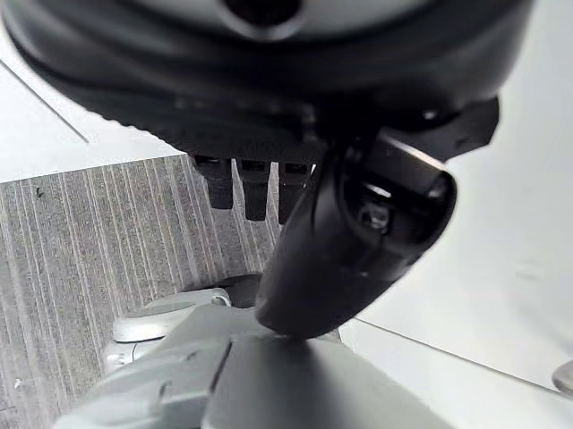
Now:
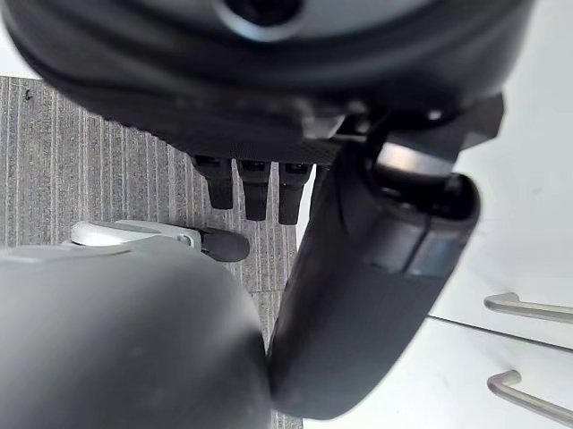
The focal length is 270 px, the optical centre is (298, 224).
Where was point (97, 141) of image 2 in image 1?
[110, 219]
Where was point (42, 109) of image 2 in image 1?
[54, 202]
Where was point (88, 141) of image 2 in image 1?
[102, 221]
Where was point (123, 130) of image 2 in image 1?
[131, 200]
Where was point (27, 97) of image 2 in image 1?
[38, 195]
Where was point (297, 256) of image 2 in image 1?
moved
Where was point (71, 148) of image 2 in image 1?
[88, 232]
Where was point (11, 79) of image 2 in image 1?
[21, 182]
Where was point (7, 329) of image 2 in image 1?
out of view
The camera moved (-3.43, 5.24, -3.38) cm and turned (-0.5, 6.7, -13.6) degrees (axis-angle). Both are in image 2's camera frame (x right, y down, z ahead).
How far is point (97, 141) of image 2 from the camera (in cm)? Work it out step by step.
Same point in image 1: (110, 219)
Lens distortion: small
Corrected for the turn = (110, 219) rotated by (0.5, -6.7, 13.6) degrees = (66, 164)
Parallax in x = 66 - 97 = -31 px
Pixels from centre = 66 - 298 = -232 px
Depth = (focal length * move right - pixels from centre * move ahead) / parallax = (270 * (-3.43) - (-232) * (-3.38)) / (-31) = (-926.1 - 784.16) / (-31) = -1710.26 / (-31) = 55.2 cm
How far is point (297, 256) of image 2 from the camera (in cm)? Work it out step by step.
Same point in image 1: it moved, so can't triangulate
Estimated depth ≈ 7.2 cm
